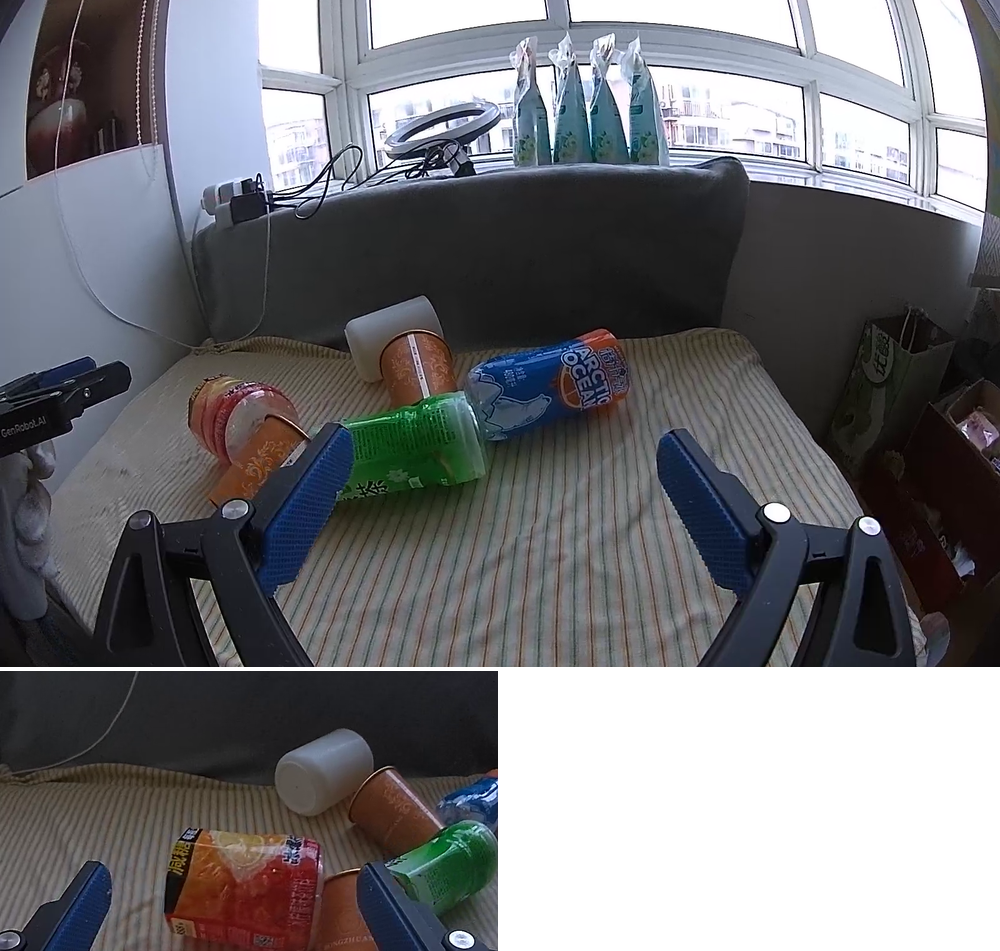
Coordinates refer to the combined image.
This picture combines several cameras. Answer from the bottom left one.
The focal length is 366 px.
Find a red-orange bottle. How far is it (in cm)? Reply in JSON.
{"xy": [245, 891], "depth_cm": 20.9}
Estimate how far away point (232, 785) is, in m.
0.45
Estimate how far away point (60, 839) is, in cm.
33.5
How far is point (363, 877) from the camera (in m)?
0.11
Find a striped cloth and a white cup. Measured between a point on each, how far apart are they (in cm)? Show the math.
Striped cloth: pixel (61, 847), depth ~ 32.5 cm
White cup: pixel (324, 770), depth ~ 34.7 cm
Offset in the image plane ~ 26.8 cm
Depth offset = 34.7 - 32.5 = 2.2 cm
Distance = sqrt(offset in the image plane**2 + depth offset**2) = sqrt(26.8**2 + 2.2**2) = 26.9 cm
